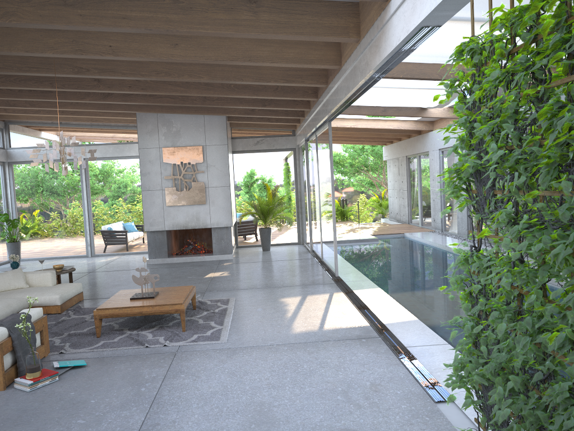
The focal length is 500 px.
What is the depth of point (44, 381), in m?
4.48
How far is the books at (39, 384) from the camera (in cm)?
446.8
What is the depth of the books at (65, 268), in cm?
854.2
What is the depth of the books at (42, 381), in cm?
447.2
